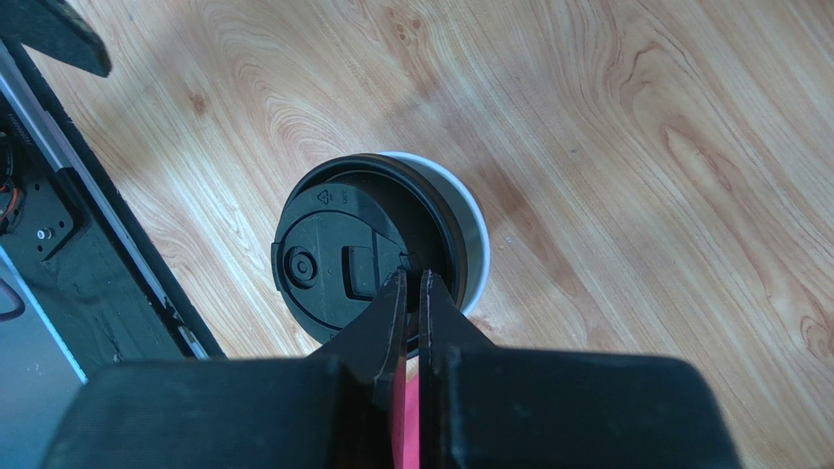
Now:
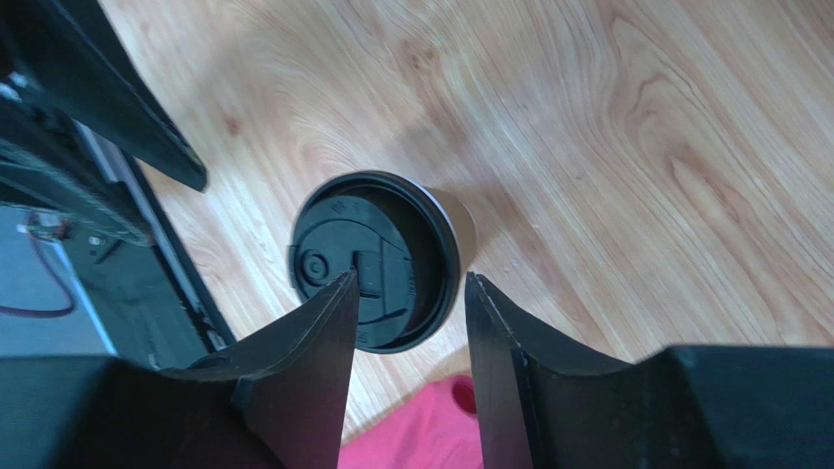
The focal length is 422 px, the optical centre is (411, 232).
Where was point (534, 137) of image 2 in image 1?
[528, 110]
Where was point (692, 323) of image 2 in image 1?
[685, 292]
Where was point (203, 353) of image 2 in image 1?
[175, 350]
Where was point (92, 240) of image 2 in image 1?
[39, 234]
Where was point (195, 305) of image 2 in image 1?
[163, 299]
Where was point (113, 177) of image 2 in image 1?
[59, 163]
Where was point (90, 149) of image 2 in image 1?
[29, 131]
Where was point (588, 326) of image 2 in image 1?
[584, 300]
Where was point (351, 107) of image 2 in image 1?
[331, 80]
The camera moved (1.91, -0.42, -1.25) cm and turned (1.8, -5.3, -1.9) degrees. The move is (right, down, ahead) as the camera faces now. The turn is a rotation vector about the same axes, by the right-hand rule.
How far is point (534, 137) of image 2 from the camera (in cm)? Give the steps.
In image 1: (528, 110)
Lens distortion: small
Without the rotation = (528, 110) rotated by (-1.8, 5.3, 1.9) degrees = (574, 125)
Disparity in x = 574 - 534 = 40 px
Pixels from centre = 574 - 411 = 163 px
Depth = (focal length * move right - pixels from centre * move ahead) / disparity = (422 * 1.91 - 163 * (-1.25)) / 40 = (806.02 - (-203.75)) / 40 = 1009.77 / 40 = 25.2 cm
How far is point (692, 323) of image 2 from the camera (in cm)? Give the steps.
In image 1: (685, 292)
Lens distortion: small
Without the rotation = (685, 292) rotated by (-1.8, 5.3, 1.9) degrees = (743, 321)
Disparity in x = 743 - 692 = 51 px
Pixels from centre = 743 - 411 = 332 px
Depth = (focal length * move right - pixels from centre * move ahead) / disparity = (422 * 1.91 - 332 * (-1.25)) / 51 = (806.02 - (-415)) / 51 = 1221.02 / 51 = 23.9 cm
